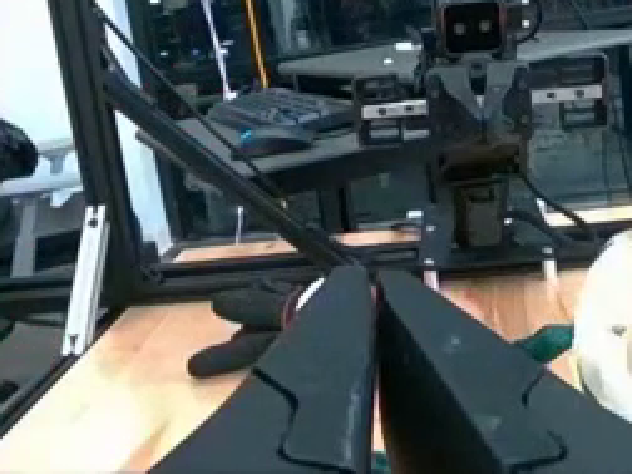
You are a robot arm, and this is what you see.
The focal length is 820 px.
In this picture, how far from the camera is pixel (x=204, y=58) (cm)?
373.2 centimetres or so.

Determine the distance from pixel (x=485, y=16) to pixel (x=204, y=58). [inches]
Close to 128.6 inches.

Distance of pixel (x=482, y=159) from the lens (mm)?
Roughly 767 millimetres.

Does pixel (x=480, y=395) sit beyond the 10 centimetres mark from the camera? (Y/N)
N.

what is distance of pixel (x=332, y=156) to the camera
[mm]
Roughly 1225 millimetres from the viewpoint.

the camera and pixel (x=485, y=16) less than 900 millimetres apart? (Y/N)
Y.

